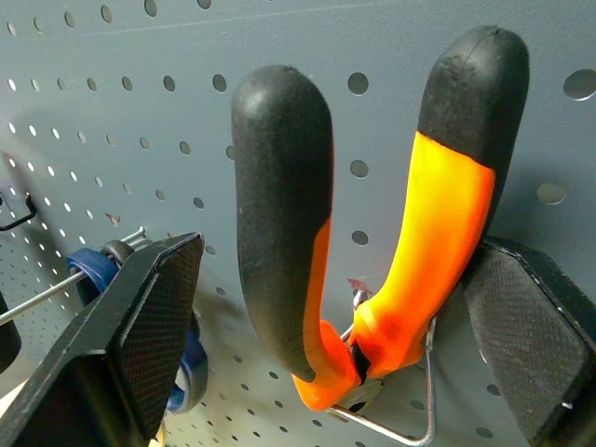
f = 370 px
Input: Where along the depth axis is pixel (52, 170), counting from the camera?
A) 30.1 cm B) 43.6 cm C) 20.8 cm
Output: C)
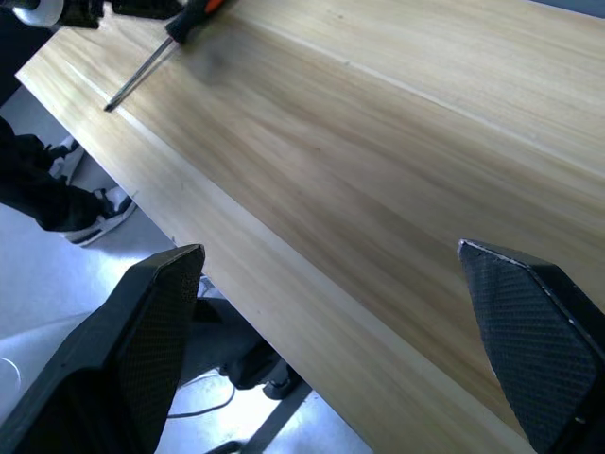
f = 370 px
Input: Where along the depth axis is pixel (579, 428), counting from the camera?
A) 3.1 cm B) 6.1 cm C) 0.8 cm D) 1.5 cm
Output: B)
